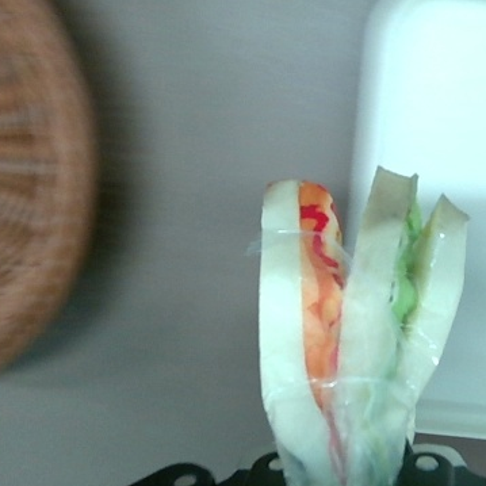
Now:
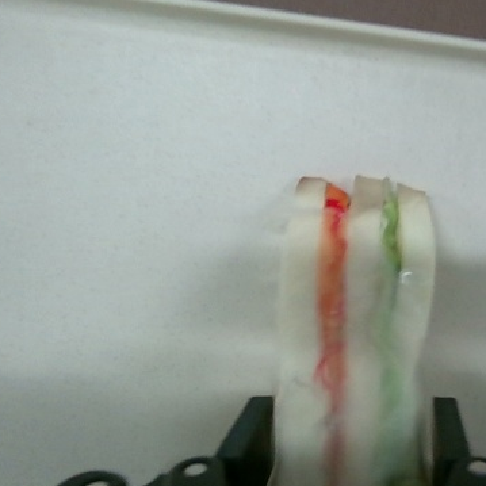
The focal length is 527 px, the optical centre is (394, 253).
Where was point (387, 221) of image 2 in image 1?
moved
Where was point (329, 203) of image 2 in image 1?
moved
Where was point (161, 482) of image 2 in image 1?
on the gripper
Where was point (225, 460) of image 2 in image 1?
on the gripper
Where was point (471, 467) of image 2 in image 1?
on the gripper
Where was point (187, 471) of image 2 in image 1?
on the gripper
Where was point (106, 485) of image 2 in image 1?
on the gripper
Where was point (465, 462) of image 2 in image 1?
on the gripper
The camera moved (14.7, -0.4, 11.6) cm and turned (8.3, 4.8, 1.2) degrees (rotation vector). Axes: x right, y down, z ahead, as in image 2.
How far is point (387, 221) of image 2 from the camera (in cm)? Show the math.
In image 1: it moved, so can't triangulate
Depth ≈ 16.8 cm
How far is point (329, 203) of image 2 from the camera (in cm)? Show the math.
In image 1: it moved, so can't triangulate
Depth ≈ 17.3 cm
